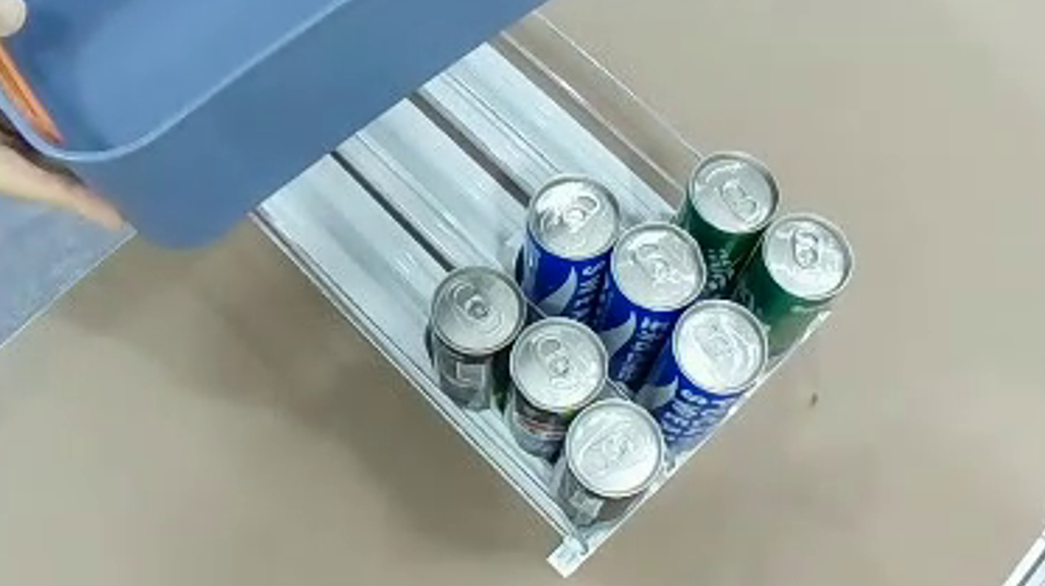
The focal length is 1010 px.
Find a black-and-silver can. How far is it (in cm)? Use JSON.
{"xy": [480, 307], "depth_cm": 53.9}
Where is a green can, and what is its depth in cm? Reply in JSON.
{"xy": [802, 264], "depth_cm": 53.3}
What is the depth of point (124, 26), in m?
0.47
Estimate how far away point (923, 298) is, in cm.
68.3
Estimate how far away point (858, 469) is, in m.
0.65
